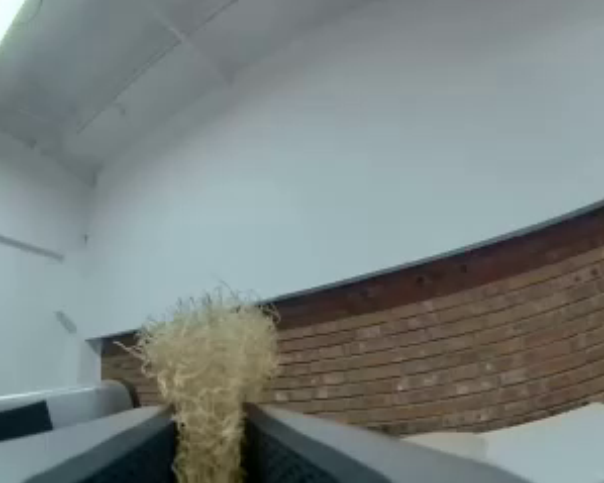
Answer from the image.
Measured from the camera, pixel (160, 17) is 1.64m away.
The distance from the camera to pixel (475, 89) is 1.46m.
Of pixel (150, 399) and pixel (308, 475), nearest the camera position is pixel (308, 475).
